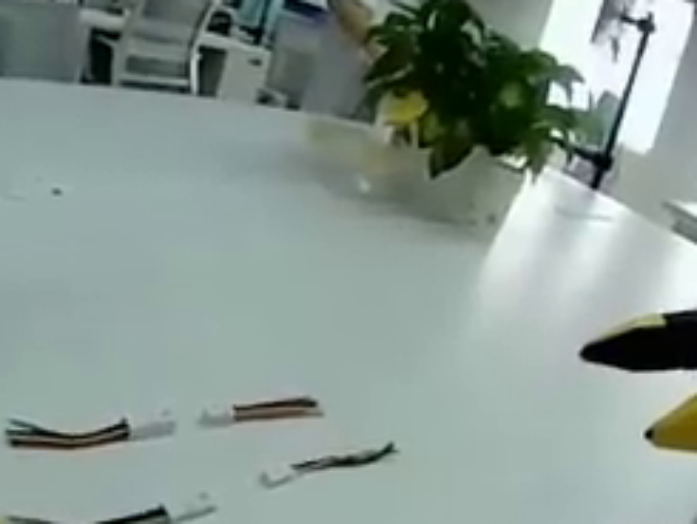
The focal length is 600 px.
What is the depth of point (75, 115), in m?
0.88
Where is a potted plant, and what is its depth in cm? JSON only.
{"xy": [462, 95], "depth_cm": 81.1}
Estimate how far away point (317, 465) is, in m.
0.33
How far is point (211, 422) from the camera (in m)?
0.34
